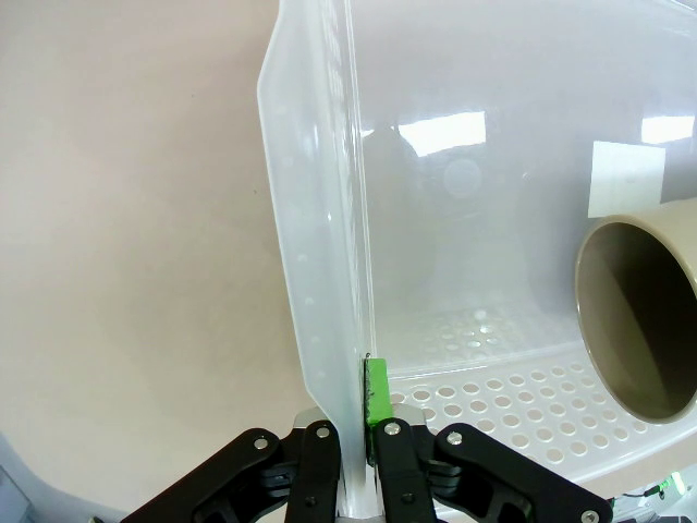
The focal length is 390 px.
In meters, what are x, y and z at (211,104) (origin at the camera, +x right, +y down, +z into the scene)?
(-0.065, -0.083, 0.180)

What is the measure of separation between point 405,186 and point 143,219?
0.142m

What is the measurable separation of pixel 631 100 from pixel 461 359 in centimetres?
18.5

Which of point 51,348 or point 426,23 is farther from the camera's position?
point 51,348

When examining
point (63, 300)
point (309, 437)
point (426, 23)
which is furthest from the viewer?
point (63, 300)

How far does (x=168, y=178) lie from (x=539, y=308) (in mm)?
224

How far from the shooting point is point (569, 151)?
178mm

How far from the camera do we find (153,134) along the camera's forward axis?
0.184m

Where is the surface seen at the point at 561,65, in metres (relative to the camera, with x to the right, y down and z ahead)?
(0.112, -0.103, 0.159)

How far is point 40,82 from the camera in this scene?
165mm

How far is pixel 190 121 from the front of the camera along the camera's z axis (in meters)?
0.183

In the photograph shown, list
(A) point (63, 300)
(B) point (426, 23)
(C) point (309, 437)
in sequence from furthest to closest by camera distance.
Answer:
(A) point (63, 300)
(B) point (426, 23)
(C) point (309, 437)

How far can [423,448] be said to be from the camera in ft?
0.311

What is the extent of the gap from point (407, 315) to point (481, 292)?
0.044 meters

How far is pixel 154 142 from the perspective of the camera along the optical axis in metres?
0.186

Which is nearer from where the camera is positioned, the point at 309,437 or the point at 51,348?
the point at 309,437

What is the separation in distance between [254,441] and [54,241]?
19.9 centimetres

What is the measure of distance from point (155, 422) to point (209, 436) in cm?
4.3

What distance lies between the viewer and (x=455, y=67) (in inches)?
6.41

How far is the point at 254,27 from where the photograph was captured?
0.162 m

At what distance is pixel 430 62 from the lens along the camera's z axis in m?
0.162

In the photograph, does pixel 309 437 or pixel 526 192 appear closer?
pixel 309 437

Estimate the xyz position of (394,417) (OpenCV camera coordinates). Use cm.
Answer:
(1.6, 4.4, 11.0)
